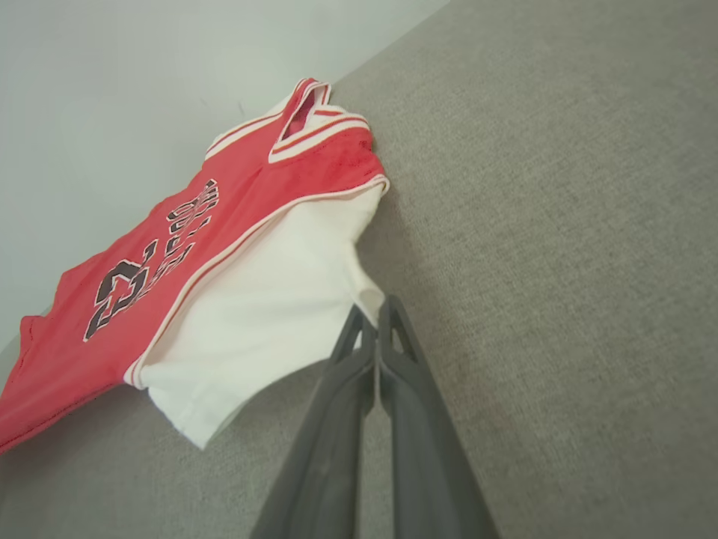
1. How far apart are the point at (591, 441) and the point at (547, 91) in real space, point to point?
~16.7 centimeters
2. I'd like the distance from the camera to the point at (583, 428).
Looks like 10.3 centimeters.
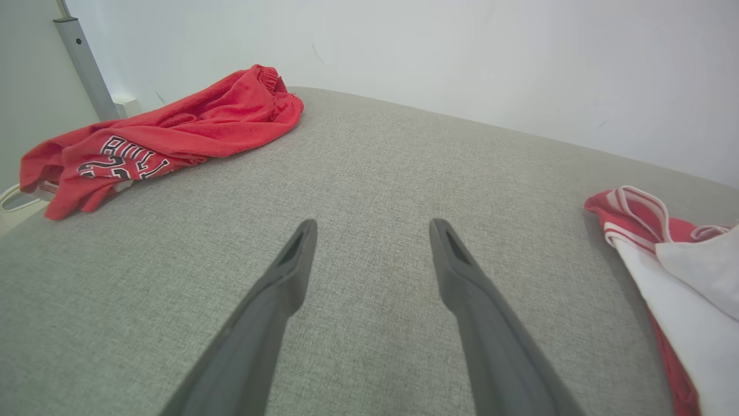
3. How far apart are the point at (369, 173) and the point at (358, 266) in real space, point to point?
~10.4 centimeters
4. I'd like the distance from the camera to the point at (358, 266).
Looks like 18.7 centimeters.
